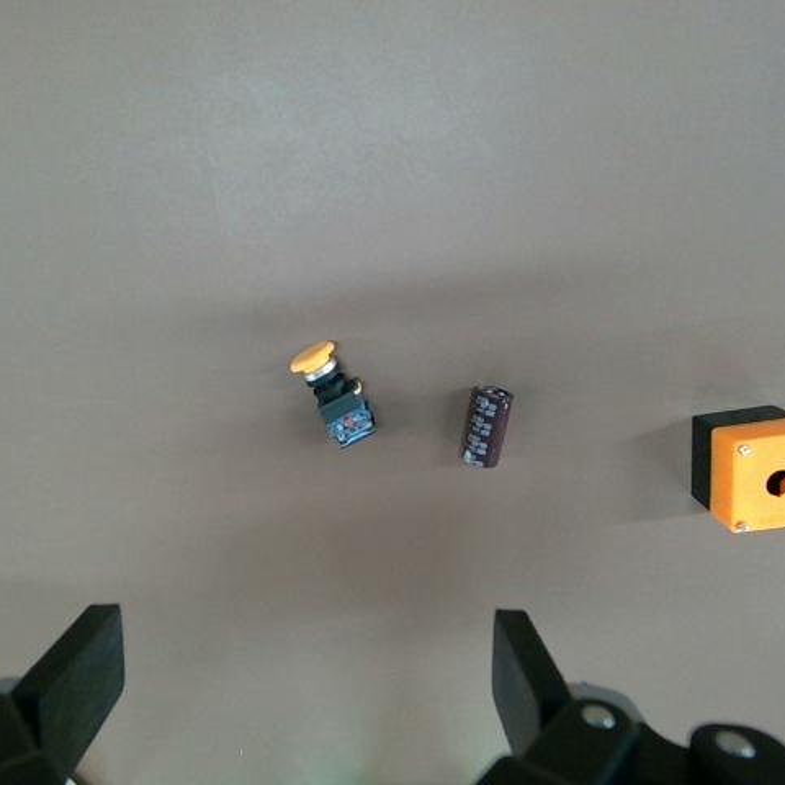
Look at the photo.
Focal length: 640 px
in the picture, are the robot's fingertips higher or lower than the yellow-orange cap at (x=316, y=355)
Lower.
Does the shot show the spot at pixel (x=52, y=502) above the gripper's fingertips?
Yes.
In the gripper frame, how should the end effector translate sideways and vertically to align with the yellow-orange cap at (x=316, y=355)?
1.6 cm left and 5.2 cm up.
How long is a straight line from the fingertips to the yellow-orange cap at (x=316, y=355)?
33.1 cm.
